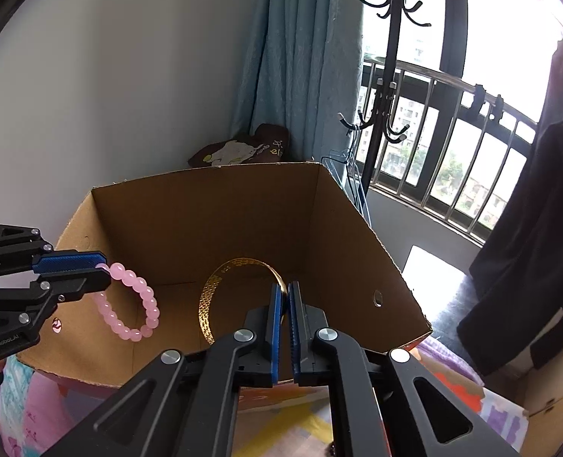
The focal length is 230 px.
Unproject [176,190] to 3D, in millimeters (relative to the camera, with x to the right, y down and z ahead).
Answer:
(-128, -47, 261)

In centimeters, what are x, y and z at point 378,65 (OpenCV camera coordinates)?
(40.4, -68.8, 73.1)

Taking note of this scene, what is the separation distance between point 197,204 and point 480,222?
106.3 centimetres

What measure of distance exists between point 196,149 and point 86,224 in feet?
3.038

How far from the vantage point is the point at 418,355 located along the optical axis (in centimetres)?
28.2

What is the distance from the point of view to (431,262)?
0.738 meters

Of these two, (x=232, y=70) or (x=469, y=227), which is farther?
(x=232, y=70)

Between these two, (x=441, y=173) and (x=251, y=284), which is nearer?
(x=251, y=284)

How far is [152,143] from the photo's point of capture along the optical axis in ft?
2.736

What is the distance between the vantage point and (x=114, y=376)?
196mm

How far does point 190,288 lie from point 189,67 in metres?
0.914

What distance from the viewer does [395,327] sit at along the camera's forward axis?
0.497 feet

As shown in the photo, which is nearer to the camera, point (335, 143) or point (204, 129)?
point (335, 143)

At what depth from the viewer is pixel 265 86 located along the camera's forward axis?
3.057ft

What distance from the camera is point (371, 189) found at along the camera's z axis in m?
0.985

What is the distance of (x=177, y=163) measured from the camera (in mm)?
985

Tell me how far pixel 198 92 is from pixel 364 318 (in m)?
1.064
